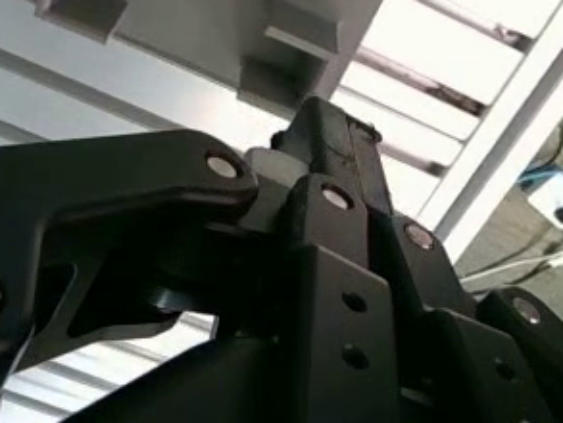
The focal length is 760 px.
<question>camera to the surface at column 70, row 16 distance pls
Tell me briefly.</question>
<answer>About 320 mm.</answer>
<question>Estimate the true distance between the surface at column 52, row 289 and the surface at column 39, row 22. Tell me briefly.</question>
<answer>Approximately 301 mm.</answer>
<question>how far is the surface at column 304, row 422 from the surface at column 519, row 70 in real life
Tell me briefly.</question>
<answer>Roughly 334 mm in a straight line.</answer>
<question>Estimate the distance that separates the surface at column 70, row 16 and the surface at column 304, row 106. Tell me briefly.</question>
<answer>Close to 189 mm.</answer>
